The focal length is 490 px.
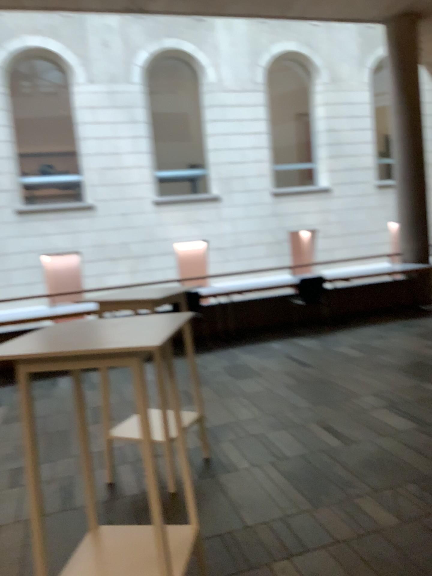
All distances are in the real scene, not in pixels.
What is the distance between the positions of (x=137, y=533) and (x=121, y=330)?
897 mm

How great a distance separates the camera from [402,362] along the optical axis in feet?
16.2

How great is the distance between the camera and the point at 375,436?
3332 mm

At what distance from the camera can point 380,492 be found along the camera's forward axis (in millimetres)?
2645

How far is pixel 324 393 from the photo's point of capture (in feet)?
14.0

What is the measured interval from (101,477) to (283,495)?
1.16m

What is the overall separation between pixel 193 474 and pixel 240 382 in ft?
6.08

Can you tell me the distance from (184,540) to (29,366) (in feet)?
3.19

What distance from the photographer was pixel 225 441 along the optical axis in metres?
3.49

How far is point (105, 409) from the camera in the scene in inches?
97.4

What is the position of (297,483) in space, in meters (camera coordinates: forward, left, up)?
(2.82, -0.46, -1.14)

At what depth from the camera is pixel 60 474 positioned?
3211 millimetres

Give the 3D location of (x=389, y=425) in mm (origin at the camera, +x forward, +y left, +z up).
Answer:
(3494, -1239, -999)

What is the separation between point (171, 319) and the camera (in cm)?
178

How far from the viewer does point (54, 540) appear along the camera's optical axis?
2469 mm

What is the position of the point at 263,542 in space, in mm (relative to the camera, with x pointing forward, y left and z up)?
(2328, -222, -1226)

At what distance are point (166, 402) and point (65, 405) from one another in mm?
2843
